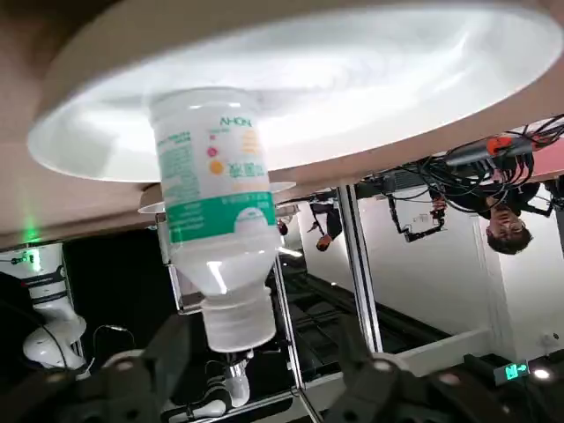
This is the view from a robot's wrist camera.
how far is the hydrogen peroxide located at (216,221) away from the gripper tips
0.058 m.
